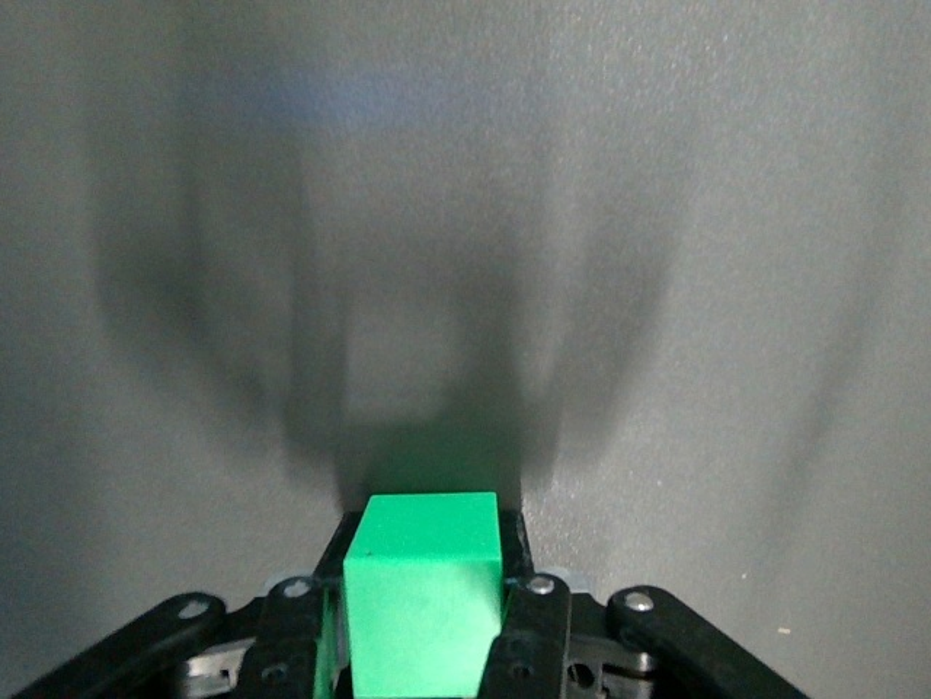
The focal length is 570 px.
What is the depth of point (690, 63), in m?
0.122
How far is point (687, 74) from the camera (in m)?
0.123
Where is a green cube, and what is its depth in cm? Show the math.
Position in the image: (425, 590)
Endpoints: (343, 598), (500, 593)
Span in the image = √((500 − 343)² + (598 − 593)²) = 157 px
Physical span ≈ 3.4 cm
Depth = focal length × physical span / span in the image = 570 × 3.4 / 157 = 12.3 cm
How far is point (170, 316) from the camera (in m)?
0.144
